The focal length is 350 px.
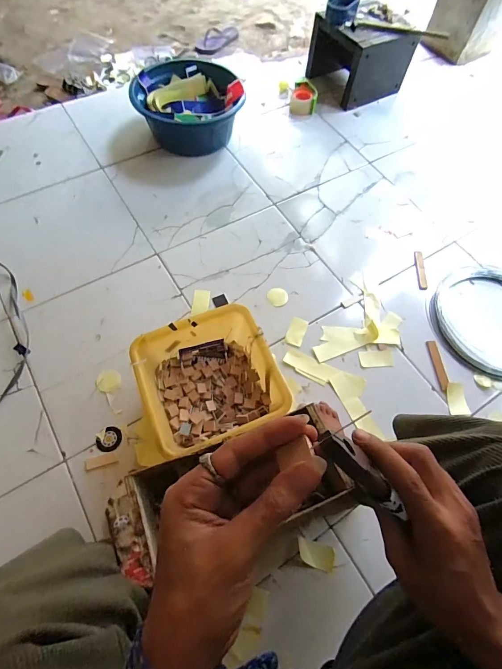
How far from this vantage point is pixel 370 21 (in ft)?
3.716

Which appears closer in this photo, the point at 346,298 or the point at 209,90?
the point at 346,298

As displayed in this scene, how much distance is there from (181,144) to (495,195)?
1.003 metres

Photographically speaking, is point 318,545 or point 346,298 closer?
point 318,545

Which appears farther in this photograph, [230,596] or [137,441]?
[137,441]

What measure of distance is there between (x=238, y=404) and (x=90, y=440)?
0.326 metres

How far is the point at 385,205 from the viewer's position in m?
1.063

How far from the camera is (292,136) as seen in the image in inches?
47.13

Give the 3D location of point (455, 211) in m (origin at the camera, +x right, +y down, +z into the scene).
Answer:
(0.631, -0.380, 1.061)

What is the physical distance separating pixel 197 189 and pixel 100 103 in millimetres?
510

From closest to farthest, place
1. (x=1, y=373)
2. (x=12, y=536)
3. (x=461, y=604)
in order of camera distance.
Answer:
(x=461, y=604) → (x=12, y=536) → (x=1, y=373)

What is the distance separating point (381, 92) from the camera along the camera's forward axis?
4.097 feet

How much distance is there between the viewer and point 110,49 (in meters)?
1.478

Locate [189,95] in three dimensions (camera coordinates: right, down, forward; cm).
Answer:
(-19.9, -77.5, 113.5)

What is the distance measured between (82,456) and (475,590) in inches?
28.12

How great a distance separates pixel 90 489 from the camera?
70.1 cm

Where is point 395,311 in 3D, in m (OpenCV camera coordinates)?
(0.387, -0.062, 0.921)

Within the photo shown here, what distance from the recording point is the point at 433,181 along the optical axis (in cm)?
110.9

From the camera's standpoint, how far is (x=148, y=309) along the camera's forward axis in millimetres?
893

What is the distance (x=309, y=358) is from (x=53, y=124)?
3.679ft

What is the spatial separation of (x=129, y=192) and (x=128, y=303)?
0.378 m

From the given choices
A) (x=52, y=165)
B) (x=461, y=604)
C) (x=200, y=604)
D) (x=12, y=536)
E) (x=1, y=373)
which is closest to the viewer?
(x=200, y=604)

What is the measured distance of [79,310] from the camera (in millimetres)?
866
